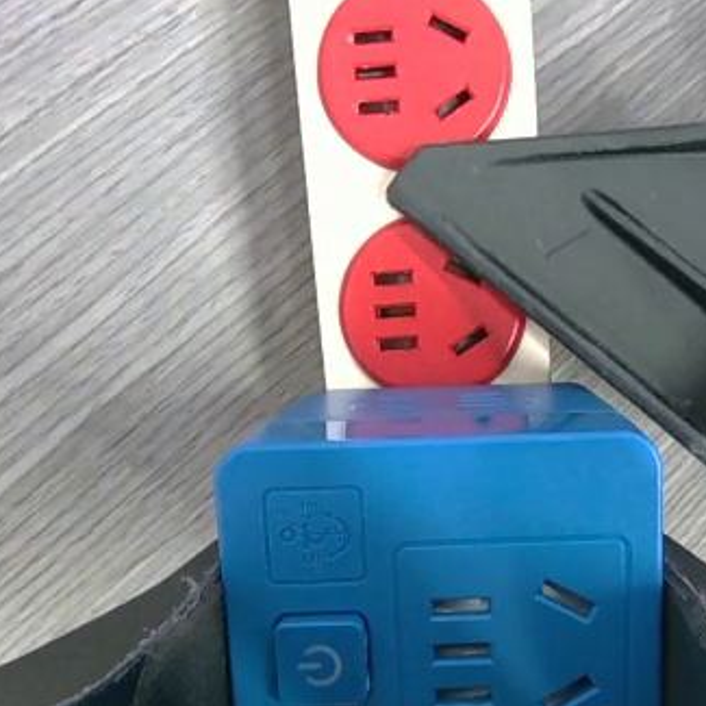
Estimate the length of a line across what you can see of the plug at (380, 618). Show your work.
Actual size ≈ 5.7 cm
Endpoints: (226, 624), (658, 609)
Apparent size = √((658 − 226)² + (624 − 609)²) = 432 px
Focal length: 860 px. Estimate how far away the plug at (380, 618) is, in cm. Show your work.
Distance = focal length × actual size / apparent size = 860 × 5.7 / 432 = 11.3 cm
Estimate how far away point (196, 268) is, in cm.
18.5
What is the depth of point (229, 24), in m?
0.181
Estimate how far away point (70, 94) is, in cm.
17.0
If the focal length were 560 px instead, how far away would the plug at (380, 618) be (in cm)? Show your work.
Distance = focal length × actual size / apparent size = 560 × 5.7 / 432 = 7.4 cm
